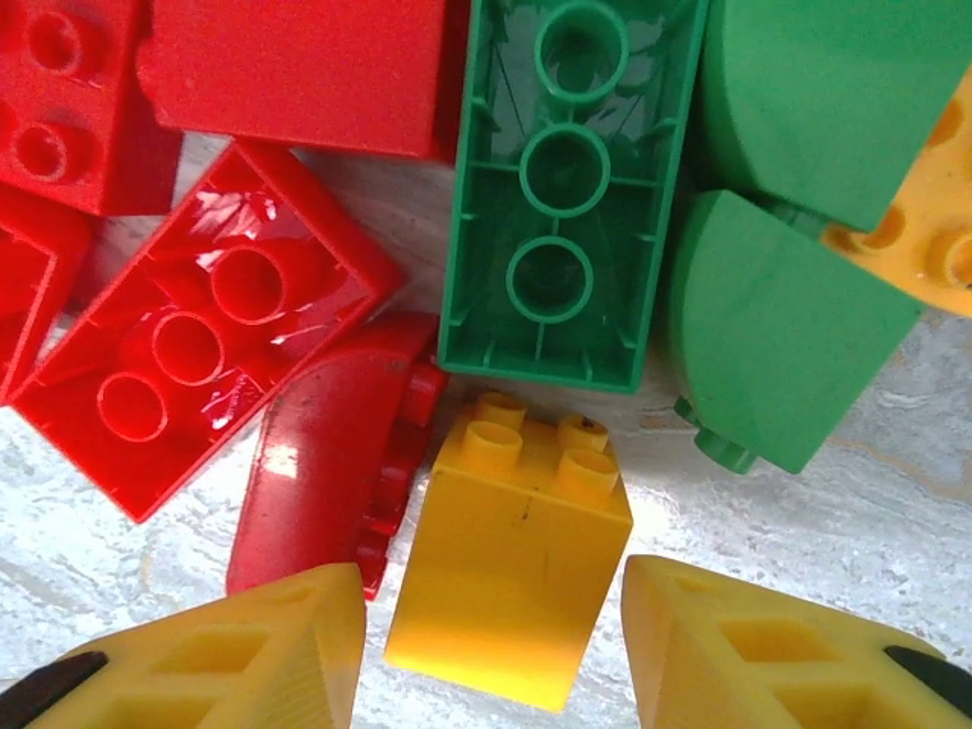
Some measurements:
**If you pull the orange-yellow lego at (919, 249) toward the centre of the photo, on which side of it are you, left or right?**
left

**Suppose the camera were aimed squarely at the orange-yellow lego at (919, 249). Which way, right or left, should it pan to center the orange-yellow studded plastic brick at (524, 524)?**
left

